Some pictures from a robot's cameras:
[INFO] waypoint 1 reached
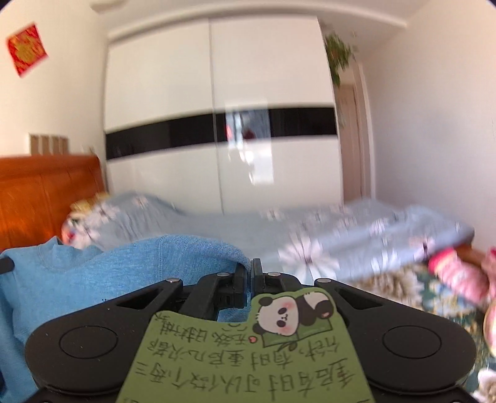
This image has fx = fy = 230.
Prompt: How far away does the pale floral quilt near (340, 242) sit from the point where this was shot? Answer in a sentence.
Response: In camera coordinates, the pale floral quilt near (340, 242) has a depth of 0.79 m.

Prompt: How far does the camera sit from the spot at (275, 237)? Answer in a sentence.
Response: The estimated depth of the spot at (275, 237) from the camera is 1.05 m.

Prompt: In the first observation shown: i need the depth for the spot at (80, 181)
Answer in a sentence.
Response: The camera is separated from the spot at (80, 181) by 1.32 m.

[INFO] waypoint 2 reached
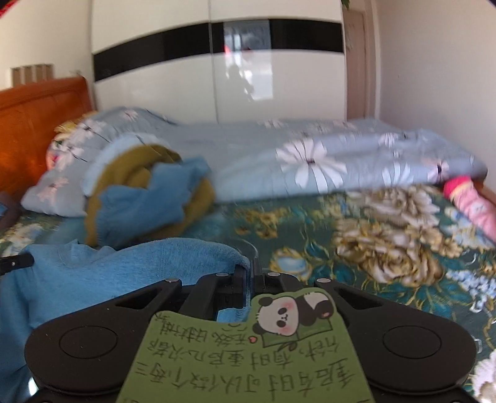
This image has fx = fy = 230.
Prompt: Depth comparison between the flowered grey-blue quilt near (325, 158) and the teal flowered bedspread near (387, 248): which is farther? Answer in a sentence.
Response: Comparing the teal flowered bedspread near (387, 248) and the flowered grey-blue quilt near (325, 158), the more distant object is the flowered grey-blue quilt.

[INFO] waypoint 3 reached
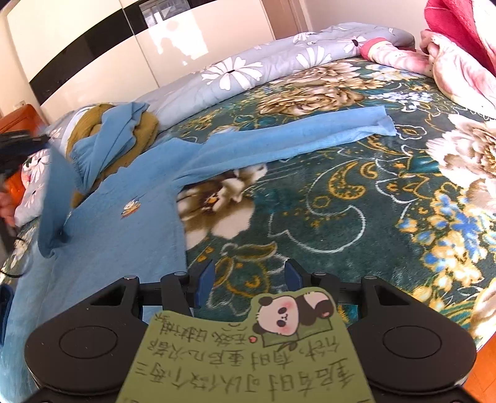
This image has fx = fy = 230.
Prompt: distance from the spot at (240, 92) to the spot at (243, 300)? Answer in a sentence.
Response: The estimated distance from the spot at (243, 300) to the spot at (240, 92) is 0.61 m.

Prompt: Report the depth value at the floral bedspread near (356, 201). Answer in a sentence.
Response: The floral bedspread near (356, 201) is at a depth of 0.21 m.

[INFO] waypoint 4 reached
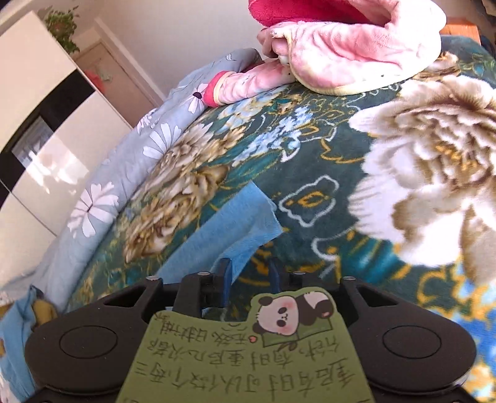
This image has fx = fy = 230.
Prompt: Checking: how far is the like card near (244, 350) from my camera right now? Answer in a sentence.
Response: From where the picture was taken, the like card near (244, 350) is about 0.05 m away.

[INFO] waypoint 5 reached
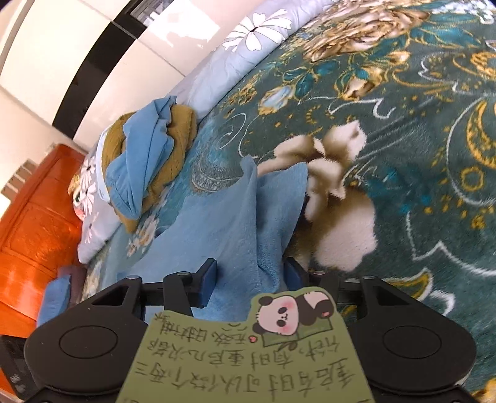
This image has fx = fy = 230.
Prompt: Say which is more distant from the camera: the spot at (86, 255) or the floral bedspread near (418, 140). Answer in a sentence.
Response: Between the spot at (86, 255) and the floral bedspread near (418, 140), the more distant from the lens is the spot at (86, 255).

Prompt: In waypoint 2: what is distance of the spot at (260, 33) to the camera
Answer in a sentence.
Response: The distance from the camera to the spot at (260, 33) comes out to 1.38 m.

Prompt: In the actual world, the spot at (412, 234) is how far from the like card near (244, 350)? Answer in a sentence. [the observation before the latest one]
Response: The 3D distance between the spot at (412, 234) and the like card near (244, 350) comes to 0.13 m.

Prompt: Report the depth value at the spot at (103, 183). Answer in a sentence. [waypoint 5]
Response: The range from the camera to the spot at (103, 183) is 0.57 m.

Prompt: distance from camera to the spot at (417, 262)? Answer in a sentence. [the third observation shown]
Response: The depth of the spot at (417, 262) is 0.15 m.

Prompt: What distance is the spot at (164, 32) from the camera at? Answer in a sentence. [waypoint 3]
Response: The estimated depth of the spot at (164, 32) from the camera is 1.33 m.

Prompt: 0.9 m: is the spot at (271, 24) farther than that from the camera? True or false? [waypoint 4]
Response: false

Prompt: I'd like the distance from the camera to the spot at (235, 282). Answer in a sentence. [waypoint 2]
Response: Seen from the camera, the spot at (235, 282) lies at a depth of 0.10 m.

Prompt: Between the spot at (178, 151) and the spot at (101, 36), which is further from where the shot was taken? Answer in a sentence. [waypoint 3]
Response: Of the spot at (101, 36) and the spot at (178, 151), the camera is farther from the spot at (101, 36).

